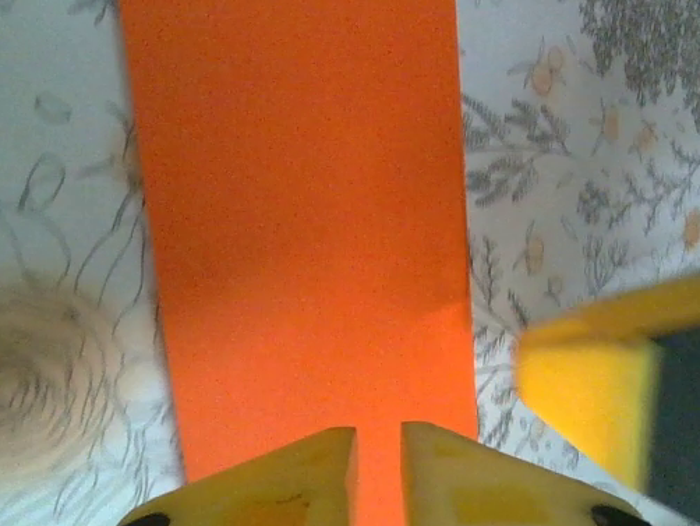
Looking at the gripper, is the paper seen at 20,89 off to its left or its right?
Confirmed: left.
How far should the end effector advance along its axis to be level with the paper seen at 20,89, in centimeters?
Around 3.5 centimeters forward.
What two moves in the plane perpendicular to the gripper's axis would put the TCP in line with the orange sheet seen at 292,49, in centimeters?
The gripper should go 2.1 centimeters to the left and 5.8 centimeters up.
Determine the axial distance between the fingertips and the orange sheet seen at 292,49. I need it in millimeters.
That'd be 73 millimeters.
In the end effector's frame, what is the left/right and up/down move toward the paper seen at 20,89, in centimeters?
The in-plane displacement from the gripper axis to the paper seen at 20,89 amounts to 6.8 centimeters to the left and 5.5 centimeters up.
